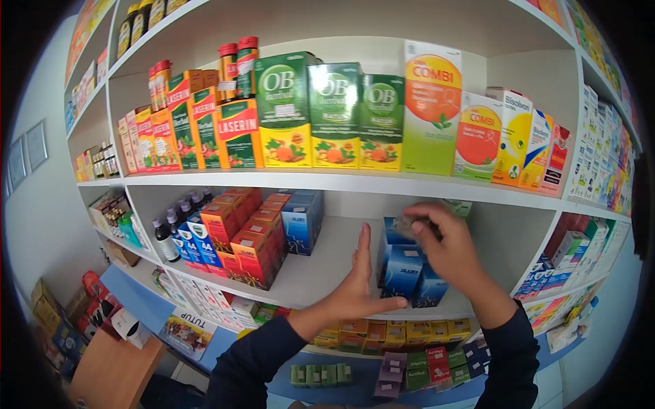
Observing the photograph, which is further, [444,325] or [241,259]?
[444,325]

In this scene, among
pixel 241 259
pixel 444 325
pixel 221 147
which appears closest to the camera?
pixel 221 147

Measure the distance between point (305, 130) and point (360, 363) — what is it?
547mm

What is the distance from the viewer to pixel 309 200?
1.438 feet

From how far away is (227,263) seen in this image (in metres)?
0.364

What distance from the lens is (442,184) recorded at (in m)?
0.206

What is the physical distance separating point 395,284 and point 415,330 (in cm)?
21.2

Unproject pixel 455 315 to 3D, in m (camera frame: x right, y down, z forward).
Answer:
(0.241, 0.205, 0.305)

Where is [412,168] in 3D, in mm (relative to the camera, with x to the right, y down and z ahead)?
(90, -42, 209)

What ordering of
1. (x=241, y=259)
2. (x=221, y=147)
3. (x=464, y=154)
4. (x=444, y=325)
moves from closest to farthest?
(x=464, y=154), (x=221, y=147), (x=241, y=259), (x=444, y=325)

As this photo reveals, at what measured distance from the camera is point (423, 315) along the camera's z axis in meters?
0.324

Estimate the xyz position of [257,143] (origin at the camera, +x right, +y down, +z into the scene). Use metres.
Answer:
(-0.081, -0.072, 0.221)

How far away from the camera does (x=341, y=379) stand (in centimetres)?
35.7

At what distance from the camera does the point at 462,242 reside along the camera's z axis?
0.200 m

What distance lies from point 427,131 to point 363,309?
22.9 cm

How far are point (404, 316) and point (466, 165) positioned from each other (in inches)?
11.15

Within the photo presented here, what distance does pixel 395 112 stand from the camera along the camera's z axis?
7.17 inches

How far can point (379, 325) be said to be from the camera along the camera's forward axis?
438 millimetres

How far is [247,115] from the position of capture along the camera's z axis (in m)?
0.206

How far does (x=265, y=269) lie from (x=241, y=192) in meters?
0.147

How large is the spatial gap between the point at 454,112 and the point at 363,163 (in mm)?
113

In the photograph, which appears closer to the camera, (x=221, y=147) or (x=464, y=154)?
(x=464, y=154)
